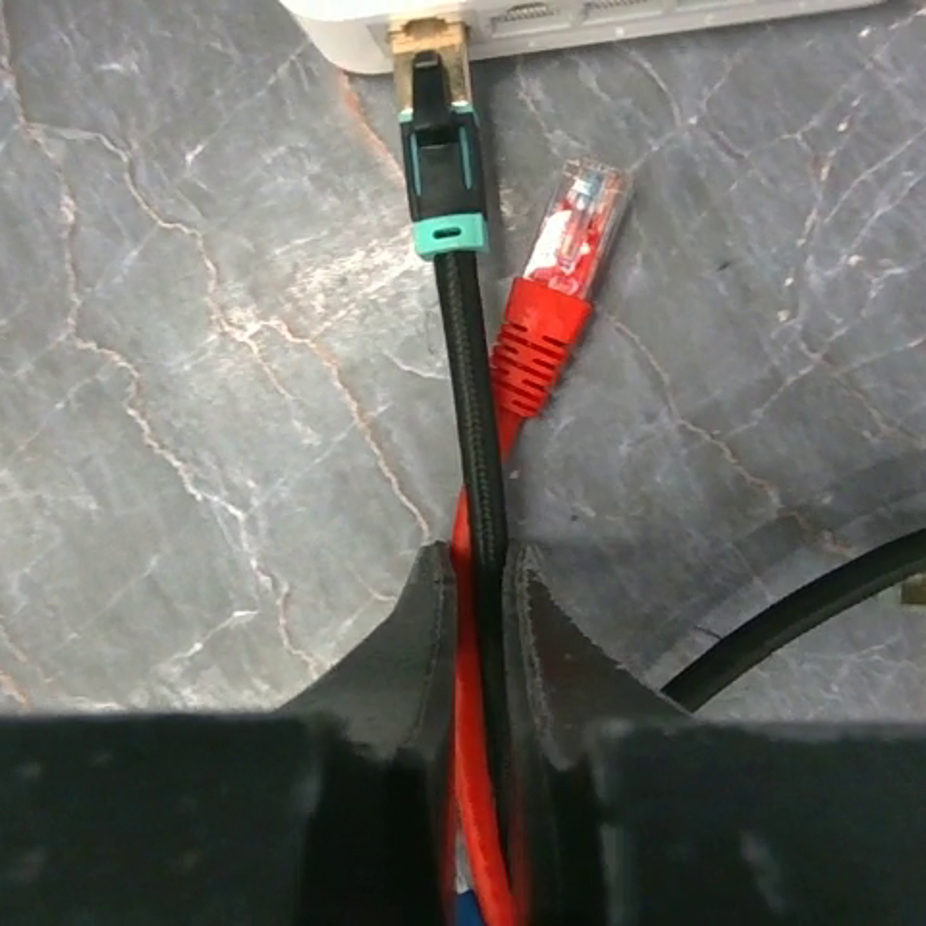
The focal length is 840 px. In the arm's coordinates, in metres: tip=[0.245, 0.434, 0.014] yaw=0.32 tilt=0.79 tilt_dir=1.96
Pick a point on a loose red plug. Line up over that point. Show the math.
Loose red plug: at (558, 271)
Going straight down, the gripper lands at: (489, 556)
Offset right in the picture ~ 0.013 m
Offset up in the picture ~ 0.049 m
Picture right, in the arm's axes = (cos(yaw), sin(yaw)) = (cos(0.32), sin(0.32)) = (0.949, 0.315)
Picture up, in the arm's axes = (-sin(yaw), cos(yaw)) = (-0.315, 0.949)
Move = offset right * picture right + offset up * picture up = 0.013 * (0.949, 0.315) + 0.049 * (-0.315, 0.949) = (-0.003, 0.051) m
Goal = tip + move = (0.245, 0.434) + (-0.003, 0.051) = (0.242, 0.485) m
Length of the move = sqrt((-0.003)**2 + 0.051**2) = 0.051 m
Already lined up (within 0.02 m)? 0.051 >= 0.02, so no
